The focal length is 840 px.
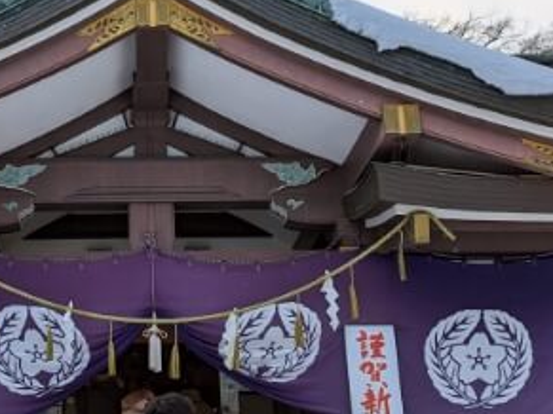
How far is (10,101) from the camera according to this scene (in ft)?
20.7

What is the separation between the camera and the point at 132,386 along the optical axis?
10.5 metres

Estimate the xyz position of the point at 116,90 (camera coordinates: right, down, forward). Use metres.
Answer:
(-1.39, -1.02, 7.18)

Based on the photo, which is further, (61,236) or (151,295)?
(61,236)

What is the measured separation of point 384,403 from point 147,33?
3.41 metres

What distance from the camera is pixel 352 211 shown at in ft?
23.5

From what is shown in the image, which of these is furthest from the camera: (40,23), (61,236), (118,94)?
(61,236)

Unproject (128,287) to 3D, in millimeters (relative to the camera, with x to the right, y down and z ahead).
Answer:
(-1185, 647, 6688)

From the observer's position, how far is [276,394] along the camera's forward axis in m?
6.85

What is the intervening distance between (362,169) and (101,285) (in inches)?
90.7

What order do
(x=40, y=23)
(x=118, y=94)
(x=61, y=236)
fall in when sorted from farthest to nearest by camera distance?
1. (x=61, y=236)
2. (x=118, y=94)
3. (x=40, y=23)

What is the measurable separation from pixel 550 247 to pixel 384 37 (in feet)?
8.27

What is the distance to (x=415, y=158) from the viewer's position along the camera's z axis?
719 centimetres

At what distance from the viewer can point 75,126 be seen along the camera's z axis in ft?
23.5

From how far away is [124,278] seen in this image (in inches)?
264

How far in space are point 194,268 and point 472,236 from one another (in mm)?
2375

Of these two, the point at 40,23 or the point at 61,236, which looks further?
the point at 61,236

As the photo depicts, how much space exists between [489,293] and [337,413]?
5.35 feet

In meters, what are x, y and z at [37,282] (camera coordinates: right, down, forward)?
(-1.92, 0.61, 6.63)

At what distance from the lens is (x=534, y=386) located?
7.27 meters

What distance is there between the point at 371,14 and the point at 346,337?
103 inches

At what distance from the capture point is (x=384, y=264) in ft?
23.9
